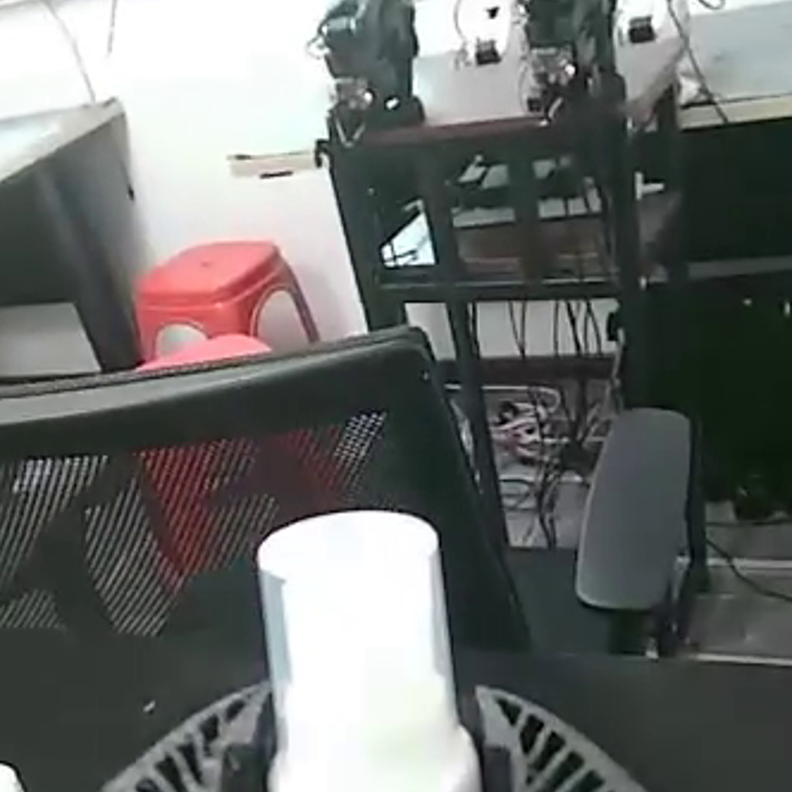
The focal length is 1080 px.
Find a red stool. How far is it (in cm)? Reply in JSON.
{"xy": [215, 287], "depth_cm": 206.4}
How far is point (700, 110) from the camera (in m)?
1.48
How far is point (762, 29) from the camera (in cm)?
160.1
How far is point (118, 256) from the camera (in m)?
2.33
